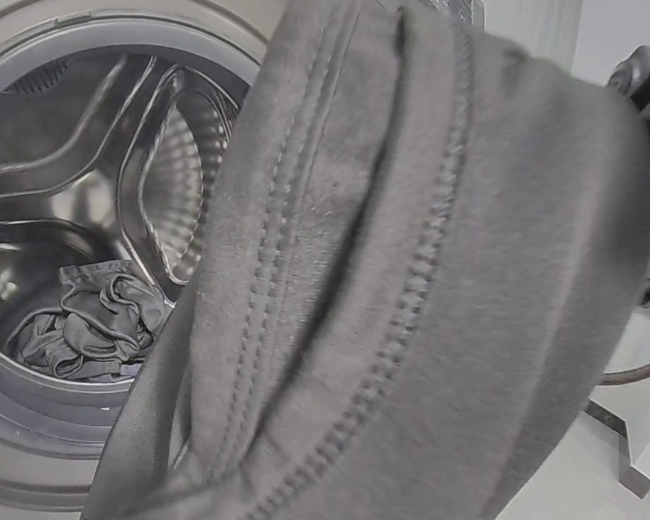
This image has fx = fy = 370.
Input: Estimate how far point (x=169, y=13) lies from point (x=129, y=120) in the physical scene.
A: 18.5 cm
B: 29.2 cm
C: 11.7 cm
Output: B
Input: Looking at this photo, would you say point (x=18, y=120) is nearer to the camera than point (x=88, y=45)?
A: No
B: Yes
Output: A
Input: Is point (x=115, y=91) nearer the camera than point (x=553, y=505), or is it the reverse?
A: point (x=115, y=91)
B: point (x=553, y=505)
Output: A
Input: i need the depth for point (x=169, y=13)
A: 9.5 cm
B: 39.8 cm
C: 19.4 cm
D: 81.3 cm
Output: C
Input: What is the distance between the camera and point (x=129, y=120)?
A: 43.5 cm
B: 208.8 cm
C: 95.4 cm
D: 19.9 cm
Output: A
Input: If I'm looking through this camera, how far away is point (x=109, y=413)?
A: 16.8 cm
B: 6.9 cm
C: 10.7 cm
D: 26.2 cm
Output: D
